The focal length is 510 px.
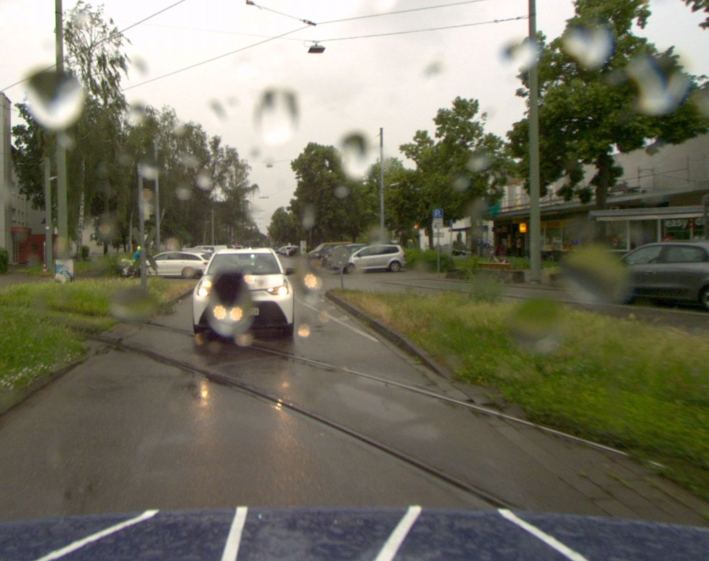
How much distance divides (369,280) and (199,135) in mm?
37317

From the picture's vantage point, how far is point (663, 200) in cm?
2915

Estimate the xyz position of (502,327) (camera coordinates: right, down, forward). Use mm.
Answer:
(1898, 630, 7727)

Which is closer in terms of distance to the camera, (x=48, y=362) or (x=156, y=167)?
(x=48, y=362)

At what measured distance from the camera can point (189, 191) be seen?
52413mm

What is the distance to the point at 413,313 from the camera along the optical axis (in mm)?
9569

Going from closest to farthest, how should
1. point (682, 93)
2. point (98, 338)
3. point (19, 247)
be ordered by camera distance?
point (98, 338) < point (682, 93) < point (19, 247)

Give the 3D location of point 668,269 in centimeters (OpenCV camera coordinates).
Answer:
(670, -32, 1328)

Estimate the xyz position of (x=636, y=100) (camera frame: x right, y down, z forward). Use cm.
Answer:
(1044, -704, 2238)

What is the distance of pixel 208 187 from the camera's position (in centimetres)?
5936

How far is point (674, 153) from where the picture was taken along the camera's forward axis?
94.0 feet

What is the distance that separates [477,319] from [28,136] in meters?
43.7

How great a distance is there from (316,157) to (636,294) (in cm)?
4665

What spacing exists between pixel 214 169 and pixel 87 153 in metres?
31.7

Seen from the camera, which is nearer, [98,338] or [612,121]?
[98,338]

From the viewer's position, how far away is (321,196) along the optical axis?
57.3 m

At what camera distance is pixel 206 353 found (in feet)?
25.4

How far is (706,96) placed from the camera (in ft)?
73.5

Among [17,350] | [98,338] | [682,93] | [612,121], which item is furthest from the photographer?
[682,93]

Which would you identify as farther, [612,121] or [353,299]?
[612,121]

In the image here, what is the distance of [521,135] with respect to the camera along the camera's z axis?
2421 centimetres

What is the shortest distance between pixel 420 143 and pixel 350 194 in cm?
1401

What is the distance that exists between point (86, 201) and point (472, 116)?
25741mm
